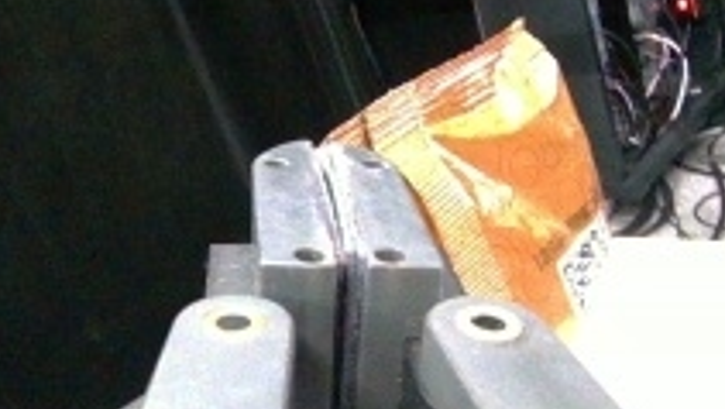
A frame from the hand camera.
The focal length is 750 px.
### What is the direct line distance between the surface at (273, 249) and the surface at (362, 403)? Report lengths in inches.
0.8 inches.

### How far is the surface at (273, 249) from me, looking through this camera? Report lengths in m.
0.086 meters.

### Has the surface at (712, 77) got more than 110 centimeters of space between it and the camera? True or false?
True.

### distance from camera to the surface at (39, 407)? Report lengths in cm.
108.7 centimeters.

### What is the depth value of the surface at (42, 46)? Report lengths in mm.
1081 millimeters.

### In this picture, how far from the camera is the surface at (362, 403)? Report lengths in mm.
88 millimeters.

